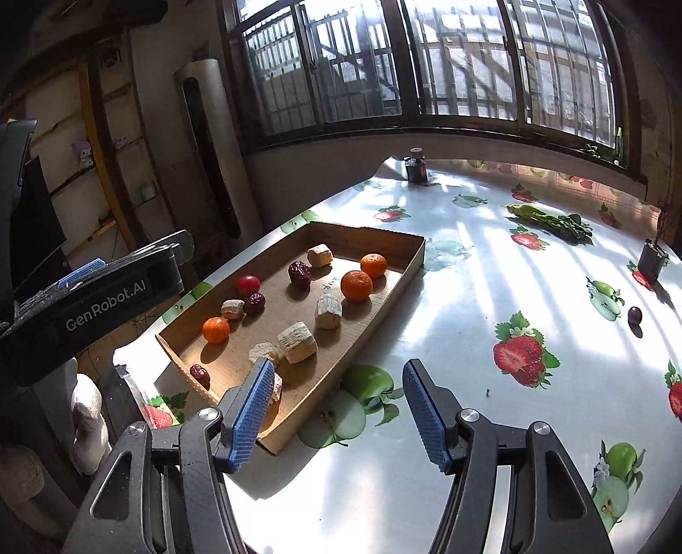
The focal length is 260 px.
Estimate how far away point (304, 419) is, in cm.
18.7
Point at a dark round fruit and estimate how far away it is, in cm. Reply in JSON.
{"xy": [299, 272], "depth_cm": 32.4}
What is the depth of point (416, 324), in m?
0.258
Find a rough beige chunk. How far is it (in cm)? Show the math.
Position in the image: (297, 341)
Edge pixels: (287, 327), (306, 357)
Apparent span = sqrt((306 - 287)^2 + (357 - 327)^2) = 36 px
Physical span: about 3.2 cm
Distance from the camera = focal length * physical span / apparent span = 260 * 3.2 / 36 = 23.1 cm
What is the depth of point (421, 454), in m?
0.156
